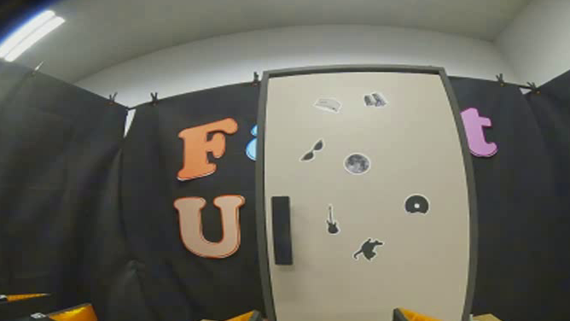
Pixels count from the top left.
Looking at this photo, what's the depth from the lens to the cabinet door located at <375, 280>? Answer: 425 millimeters.
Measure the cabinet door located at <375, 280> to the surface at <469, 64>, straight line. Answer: 2326 millimeters.
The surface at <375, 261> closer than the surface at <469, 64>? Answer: Yes.
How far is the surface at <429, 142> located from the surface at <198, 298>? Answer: 1162 millimeters.
